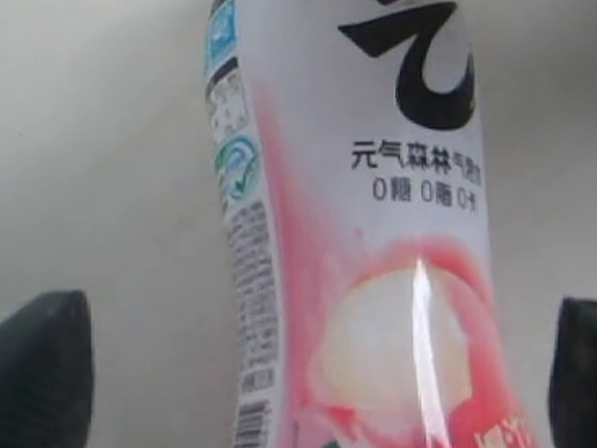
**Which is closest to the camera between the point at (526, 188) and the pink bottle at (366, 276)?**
pink bottle at (366, 276)

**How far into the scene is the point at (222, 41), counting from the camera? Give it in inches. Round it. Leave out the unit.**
7

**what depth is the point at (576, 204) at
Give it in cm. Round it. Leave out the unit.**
22

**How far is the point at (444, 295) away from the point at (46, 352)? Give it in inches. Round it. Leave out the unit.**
3

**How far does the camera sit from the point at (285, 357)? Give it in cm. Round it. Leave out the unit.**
15

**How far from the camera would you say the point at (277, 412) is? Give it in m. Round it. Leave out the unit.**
0.15

